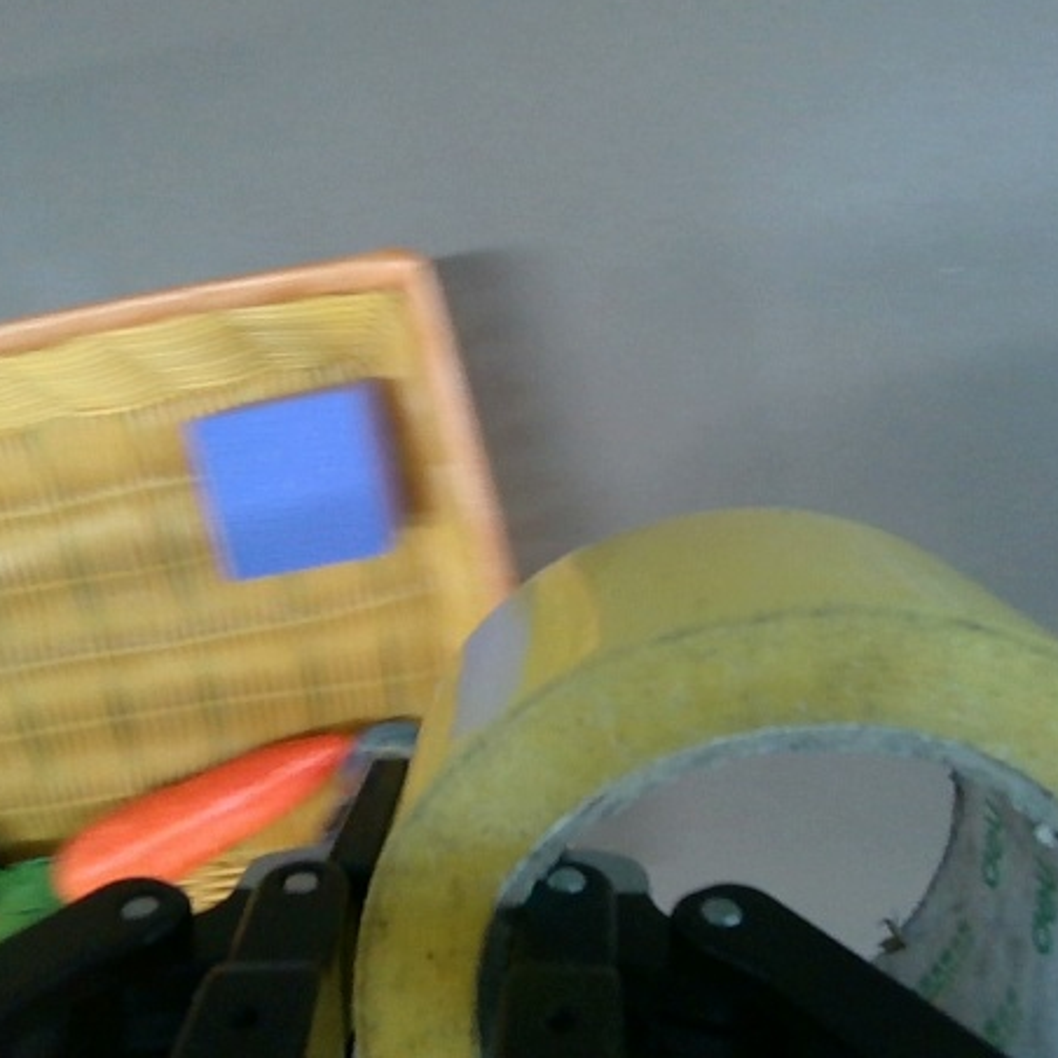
<question>Judging by the image, how wide do you think the carrot is? No need to be exact. Spell it out.</question>
<answer>three centimetres</answer>
<question>distance camera the carrot
No need to be exact. Spell it out.</question>
<answer>thirty-nine centimetres</answer>
<question>So how long's the carrot? No need to be exact. Spell it out.</question>
<answer>fifteen centimetres</answer>
<question>how far away is the basket from the camera in this shot
No need to be exact. Spell it out.</question>
<answer>forty-one centimetres</answer>
